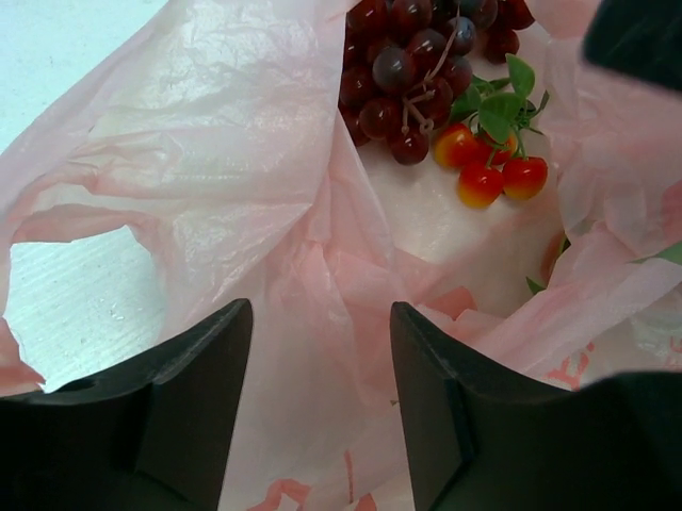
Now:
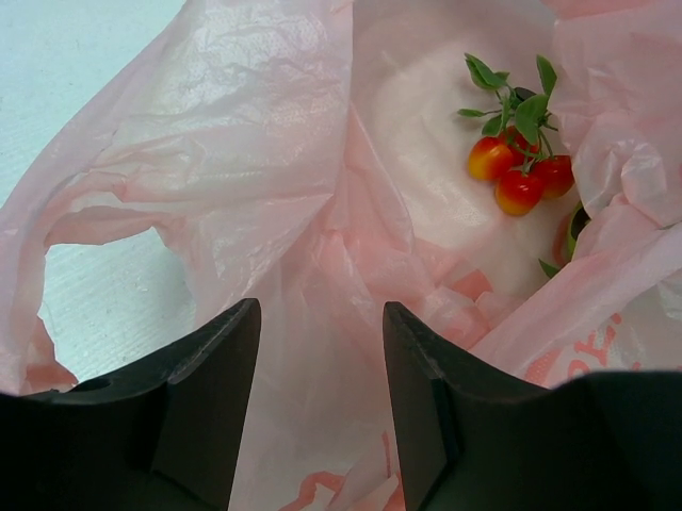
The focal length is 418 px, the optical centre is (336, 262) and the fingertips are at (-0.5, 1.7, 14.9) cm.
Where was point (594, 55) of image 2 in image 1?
[583, 77]
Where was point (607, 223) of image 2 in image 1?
[584, 250]
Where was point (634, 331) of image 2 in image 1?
[607, 359]
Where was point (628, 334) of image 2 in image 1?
[600, 362]
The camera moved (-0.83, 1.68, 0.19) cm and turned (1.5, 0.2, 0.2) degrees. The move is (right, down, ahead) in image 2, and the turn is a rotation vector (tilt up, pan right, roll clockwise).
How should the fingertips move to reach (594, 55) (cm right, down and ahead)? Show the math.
In image 1: (583, 77)
Lens distortion: small
Corrected for the turn = (583, 77) rotated by (-1.5, -0.2, -0.2) degrees = (578, 89)
Shift in y = 89 - 55 = 34 px
Pixels from centre = 89 - 262 = -173 px
Depth = (focal length · move down - pixels from centre · move ahead) / shift = (418 · 1.68 - (-173) · 0.19) / 34 = (702.24 - (-32.87)) / 34 = 735.11 / 34 = 21.6 cm
Right of the camera ≈ 13.5 cm
Down from the camera ≈ -10.9 cm
Offset = (right, down, depth) - fingertips = (13.5, -10.9, 21.6) - (-0.5, 1.7, 14.9) = (14.0, -12.6, 6.7) cm
If I closed now, would that point be between the fingertips? no
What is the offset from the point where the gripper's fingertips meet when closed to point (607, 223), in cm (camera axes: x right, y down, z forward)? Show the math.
In image 1: (584, 250)
Lens distortion: small
Corrected for the turn = (584, 250) rotated by (-1.5, -0.2, -0.2) degrees = (582, 260)
Shift in y = 260 - 223 = 37 px
Pixels from centre = 260 - 262 = -2 px
Depth = (focal length · move down - pixels from centre · move ahead) / shift = (418 · 1.68 - (-2) · 0.19) / 37 = (702.24 - (-0.38)) / 37 = 702.62 / 37 = 19.0 cm
Right of the camera ≈ 12.5 cm
Down from the camera ≈ -1.8 cm
Offset = (right, down, depth) - fingertips = (12.5, -1.8, 19.0) - (-0.5, 1.7, 14.9) = (13.0, -3.5, 4.1) cm
If I closed now, would that point be between the fingertips? no
